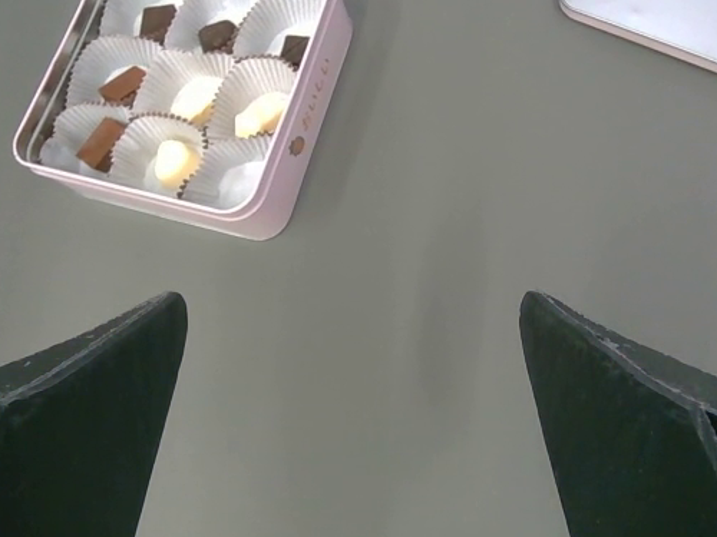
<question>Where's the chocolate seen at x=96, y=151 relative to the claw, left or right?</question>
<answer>Left.</answer>
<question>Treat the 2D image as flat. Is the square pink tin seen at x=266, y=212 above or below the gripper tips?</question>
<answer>Above.</answer>
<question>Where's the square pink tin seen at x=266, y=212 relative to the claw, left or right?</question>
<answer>Left.</answer>
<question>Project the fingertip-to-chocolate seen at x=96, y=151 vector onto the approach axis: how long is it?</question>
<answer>21.3 cm.</answer>
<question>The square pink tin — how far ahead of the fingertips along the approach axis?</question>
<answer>14.5 cm.</answer>
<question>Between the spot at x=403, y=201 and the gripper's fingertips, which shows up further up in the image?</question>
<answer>The spot at x=403, y=201.</answer>
